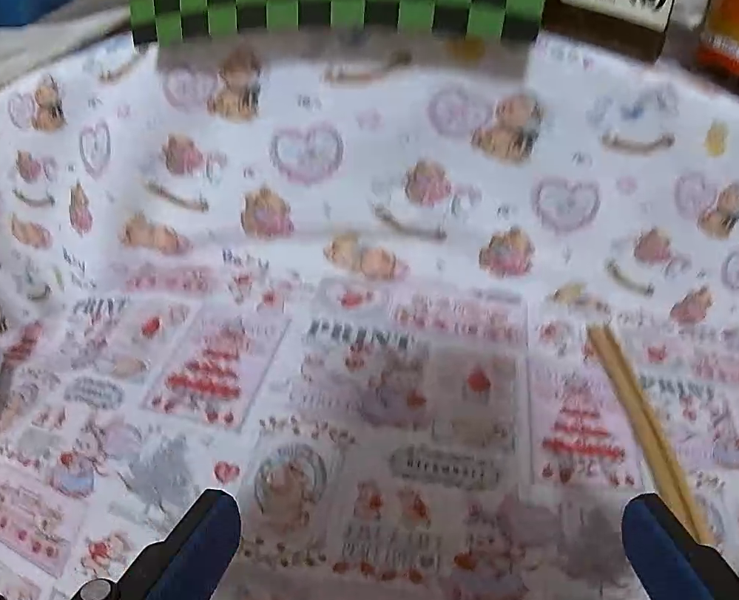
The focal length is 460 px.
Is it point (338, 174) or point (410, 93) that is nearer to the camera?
point (410, 93)

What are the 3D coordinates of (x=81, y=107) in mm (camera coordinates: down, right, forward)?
(-116, -168, 207)

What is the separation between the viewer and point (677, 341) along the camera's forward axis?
0.763ft

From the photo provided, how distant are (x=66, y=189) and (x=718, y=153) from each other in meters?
0.378

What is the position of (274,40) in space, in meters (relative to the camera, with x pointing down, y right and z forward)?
(-0.121, -0.046, 0.183)

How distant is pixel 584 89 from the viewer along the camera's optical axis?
0.580 feet

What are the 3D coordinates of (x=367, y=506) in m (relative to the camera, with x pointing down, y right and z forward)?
(0.076, -0.002, 0.156)

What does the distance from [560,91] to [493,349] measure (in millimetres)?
133

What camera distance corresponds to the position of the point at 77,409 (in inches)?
7.40

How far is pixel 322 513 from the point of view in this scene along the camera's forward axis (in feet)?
0.504

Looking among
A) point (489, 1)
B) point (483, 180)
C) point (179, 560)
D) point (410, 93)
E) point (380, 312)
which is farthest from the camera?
point (380, 312)

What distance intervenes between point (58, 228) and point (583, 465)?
346 millimetres

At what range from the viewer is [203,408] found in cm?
19.1

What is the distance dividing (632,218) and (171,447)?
0.830 ft

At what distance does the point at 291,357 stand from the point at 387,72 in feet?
0.462

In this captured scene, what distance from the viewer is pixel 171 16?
0.158 m

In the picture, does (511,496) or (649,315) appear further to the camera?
(649,315)

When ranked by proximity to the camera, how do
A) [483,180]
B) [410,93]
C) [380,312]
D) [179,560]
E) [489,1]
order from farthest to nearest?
[380,312] → [483,180] → [410,93] → [489,1] → [179,560]

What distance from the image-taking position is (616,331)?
23.7 cm

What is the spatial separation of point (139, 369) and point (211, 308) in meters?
0.054

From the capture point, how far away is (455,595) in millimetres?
128

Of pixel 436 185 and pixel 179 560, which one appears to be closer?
pixel 179 560

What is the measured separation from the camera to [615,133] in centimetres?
18.7
